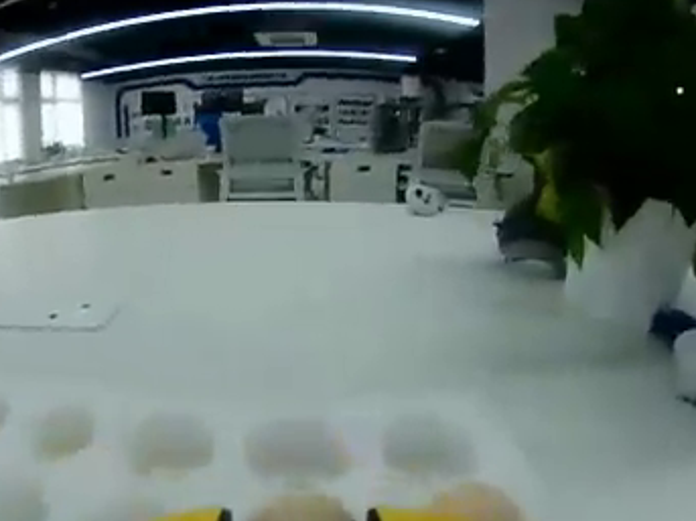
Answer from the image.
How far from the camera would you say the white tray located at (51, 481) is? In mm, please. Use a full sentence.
The depth at the white tray located at (51, 481) is 143 millimeters.
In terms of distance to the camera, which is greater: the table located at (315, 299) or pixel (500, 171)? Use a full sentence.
Ranking the table located at (315, 299) and pixel (500, 171) by depth, the farther comes out as pixel (500, 171).
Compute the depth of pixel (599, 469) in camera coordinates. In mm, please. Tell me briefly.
Pixel (599, 469) has a depth from the camera of 175 millimeters.
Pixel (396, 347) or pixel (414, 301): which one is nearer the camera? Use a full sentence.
Of pixel (396, 347) and pixel (414, 301), the shallower in depth is pixel (396, 347).
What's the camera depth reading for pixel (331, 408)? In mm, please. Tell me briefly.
From the lens, pixel (331, 408) is about 225 millimeters away.
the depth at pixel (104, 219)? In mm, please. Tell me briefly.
The photo places pixel (104, 219) at a depth of 736 millimeters.
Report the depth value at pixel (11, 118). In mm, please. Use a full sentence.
From where the picture was taken, pixel (11, 118) is about 4188 millimeters away.
